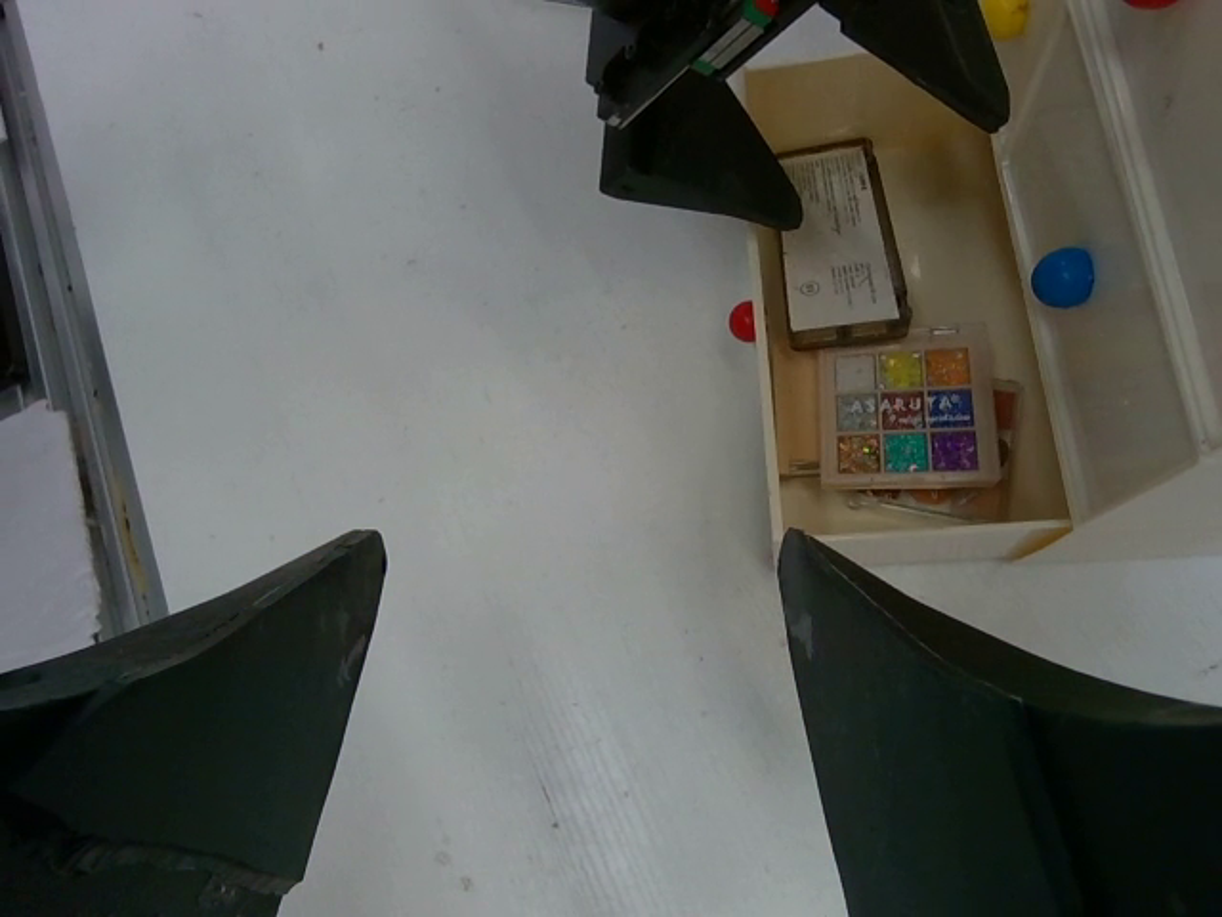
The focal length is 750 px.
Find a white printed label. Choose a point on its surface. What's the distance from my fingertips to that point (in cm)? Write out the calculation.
Where the fingertips would meet: at (579, 553), depth ≈ 14.9 cm
White printed label: at (846, 243), depth ≈ 34.7 cm
Ahead = object depth - fingertip depth = 34.7 - 14.9 = 19.8 cm
Right of the fingertips ≈ 11.6 cm
Down from the fingertips ≈ -12.2 cm
Straight-line distance = √(ahead² + right² + down²) = √(19.8² + 11.6² + (-12.2)²) = 26.0 cm
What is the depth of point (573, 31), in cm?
46.7
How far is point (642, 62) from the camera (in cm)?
22.1
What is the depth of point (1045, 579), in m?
0.32
